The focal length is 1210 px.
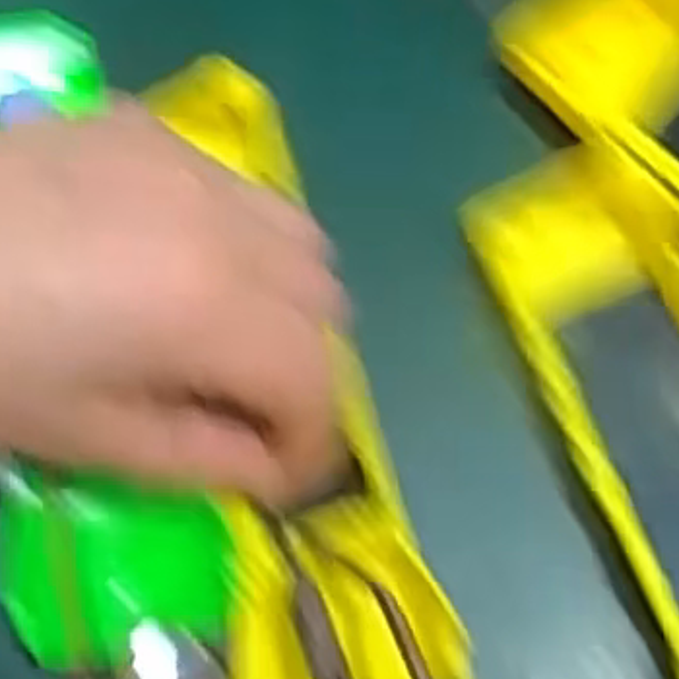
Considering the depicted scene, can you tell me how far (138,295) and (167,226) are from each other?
1.5 cm

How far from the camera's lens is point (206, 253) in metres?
0.238

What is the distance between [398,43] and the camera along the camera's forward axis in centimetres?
37.0

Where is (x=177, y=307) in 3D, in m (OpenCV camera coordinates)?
(-0.031, -0.006, 0.236)

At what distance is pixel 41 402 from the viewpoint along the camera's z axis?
0.239 m

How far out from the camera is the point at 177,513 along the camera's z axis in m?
0.295

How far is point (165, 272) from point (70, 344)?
0.076 ft

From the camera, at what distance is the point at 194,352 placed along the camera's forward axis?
23.9 centimetres

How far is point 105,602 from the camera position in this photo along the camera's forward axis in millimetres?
284

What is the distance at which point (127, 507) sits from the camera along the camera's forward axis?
0.956ft

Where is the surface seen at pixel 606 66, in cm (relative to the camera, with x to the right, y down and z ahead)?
(7.0, -7.1, 32.9)

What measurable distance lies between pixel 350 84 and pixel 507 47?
0.060 m

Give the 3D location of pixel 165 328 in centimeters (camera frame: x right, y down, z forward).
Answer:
(-3.4, -0.2, 23.6)

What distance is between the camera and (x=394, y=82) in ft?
1.208

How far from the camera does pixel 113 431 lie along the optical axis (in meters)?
0.251
